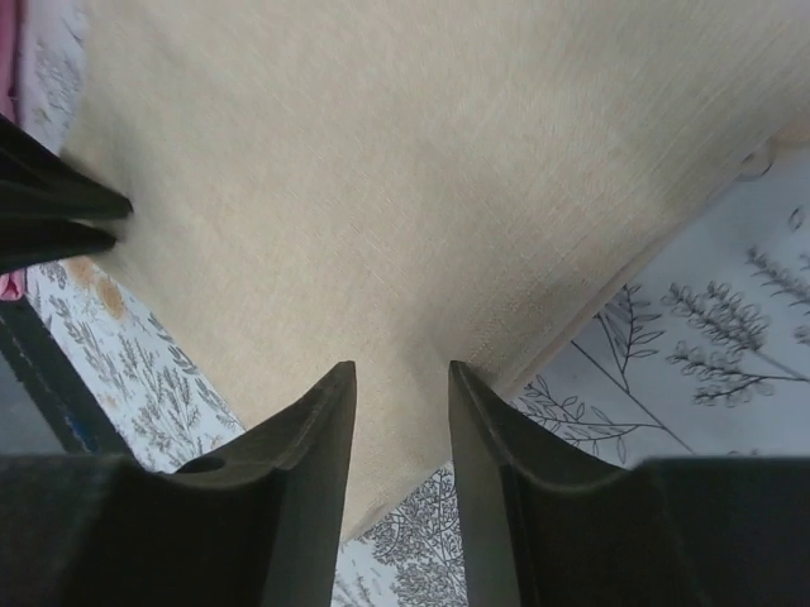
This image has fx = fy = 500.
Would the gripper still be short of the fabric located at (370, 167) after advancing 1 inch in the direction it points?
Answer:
yes
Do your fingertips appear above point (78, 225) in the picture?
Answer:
no
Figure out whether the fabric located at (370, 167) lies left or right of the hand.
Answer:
left
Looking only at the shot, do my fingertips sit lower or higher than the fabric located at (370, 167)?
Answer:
lower
